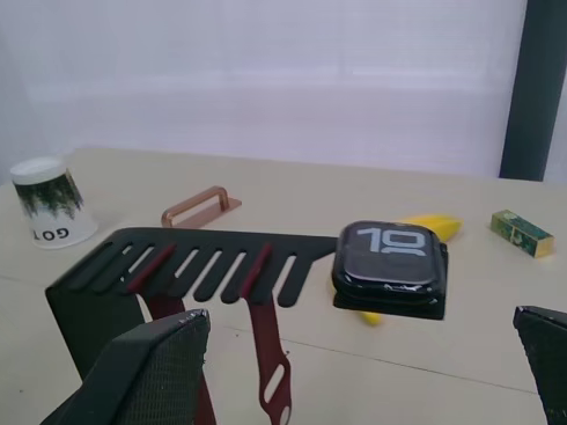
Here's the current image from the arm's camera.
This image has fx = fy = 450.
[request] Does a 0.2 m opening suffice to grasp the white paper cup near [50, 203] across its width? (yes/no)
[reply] Yes
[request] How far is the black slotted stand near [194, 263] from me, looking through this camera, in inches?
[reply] 7.0 in
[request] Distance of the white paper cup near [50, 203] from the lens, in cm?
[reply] 51.9 cm
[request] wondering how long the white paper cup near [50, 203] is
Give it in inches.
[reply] 4.2 in
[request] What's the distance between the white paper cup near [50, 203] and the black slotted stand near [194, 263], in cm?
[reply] 43.7 cm
